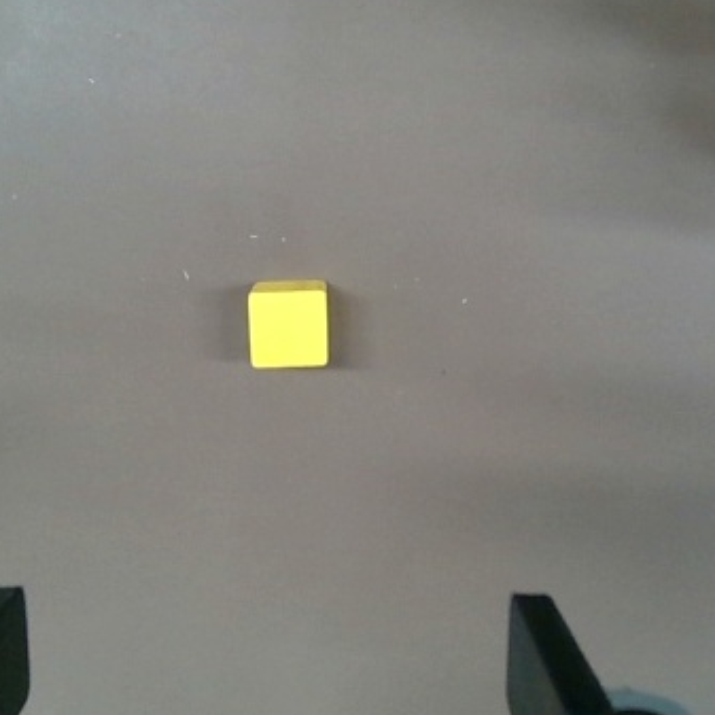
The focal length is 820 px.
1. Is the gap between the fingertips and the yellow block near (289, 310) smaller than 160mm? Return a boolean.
false
